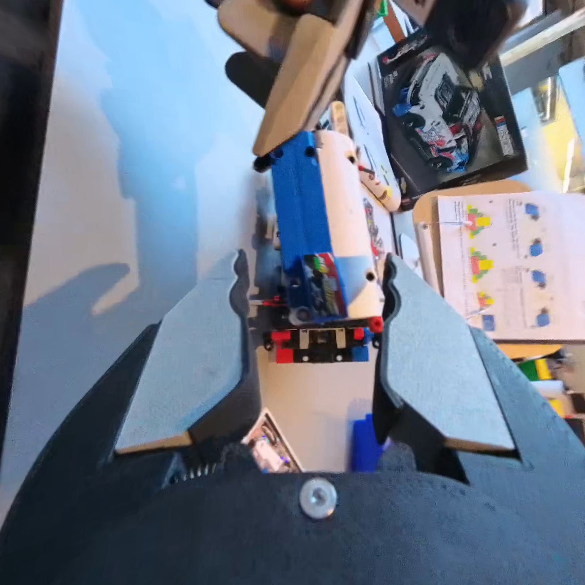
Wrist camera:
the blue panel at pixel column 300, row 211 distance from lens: 0.146 m
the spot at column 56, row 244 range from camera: 0.193 m
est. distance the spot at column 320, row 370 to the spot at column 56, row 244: 0.273 m
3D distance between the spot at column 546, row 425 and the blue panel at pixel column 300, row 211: 0.118 m
